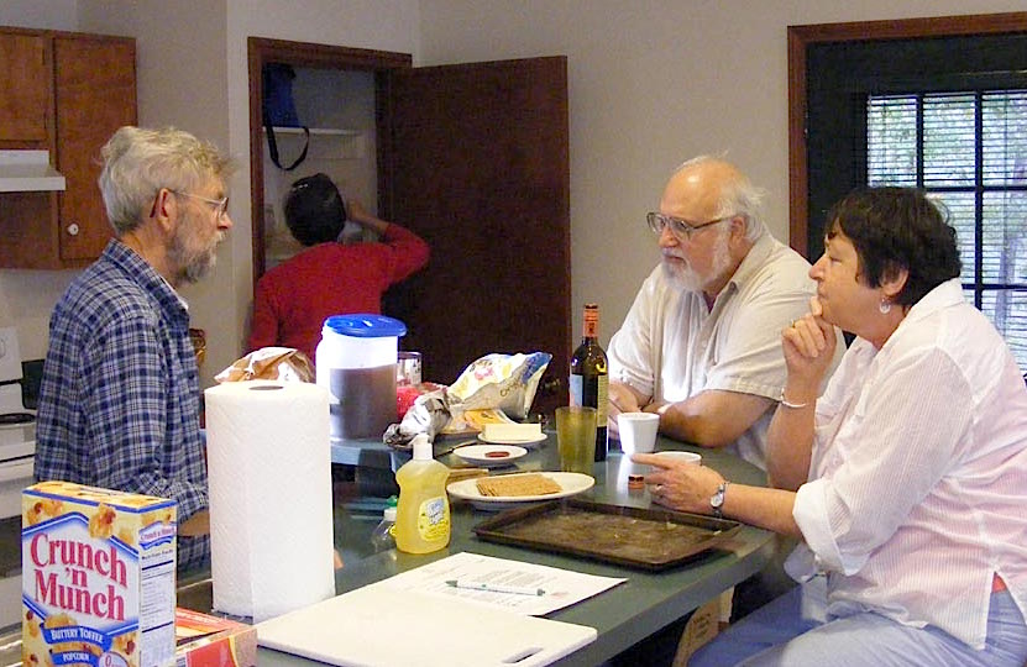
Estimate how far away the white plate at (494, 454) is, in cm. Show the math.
Opposite edges: (452, 451), (526, 455)
Actual size ≈ 14.9 cm
Size in the image = √((526 - 452)² + (455 - 451)²) = 74 px
Focal length ≈ 1290 px
Depth = focal length · actual size / size in the image = 1290 · 14.9 / 74 = 259.7 cm
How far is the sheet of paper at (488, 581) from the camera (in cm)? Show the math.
Opposite edges: (379, 584), (625, 579)
Actual size ≈ 35.4 cm
Size in the image = √((625 - 379)² + (584 - 579)²) = 246 px
Depth = focal length · actual size / size in the image = 1290 · 35.4 / 246 = 185.6 cm
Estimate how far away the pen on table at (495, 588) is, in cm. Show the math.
Opposite edges: (446, 583), (545, 593)
Actual size ≈ 14.1 cm
Size in the image = √((545 - 446)² + (593 - 583)²) = 100 px
Depth = focal length · actual size / size in the image = 1290 · 14.1 / 100 = 181.9 cm
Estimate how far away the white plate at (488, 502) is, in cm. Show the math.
Opposite edges: (450, 497), (595, 482)
Actual size ≈ 25.9 cm
Size in the image = √((595 - 450)² + (497 - 482)²) = 146 px
Depth = focal length · actual size / size in the image = 1290 · 25.9 / 146 = 228.8 cm
